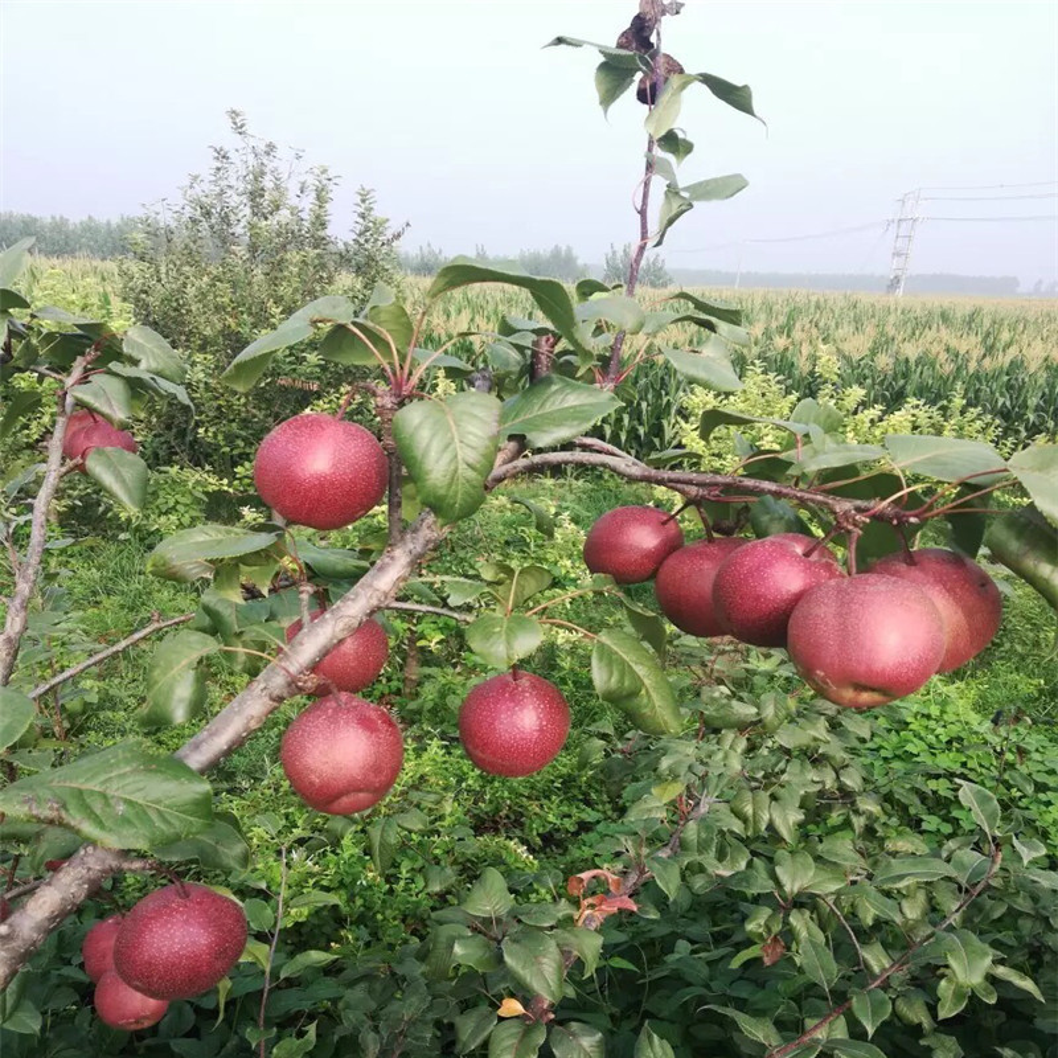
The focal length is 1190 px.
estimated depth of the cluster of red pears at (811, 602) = 0.61m
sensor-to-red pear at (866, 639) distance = 0.58m
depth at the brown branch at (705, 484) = 0.66m
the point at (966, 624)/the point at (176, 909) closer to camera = the point at (966, 624)
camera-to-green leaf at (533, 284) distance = 0.63m
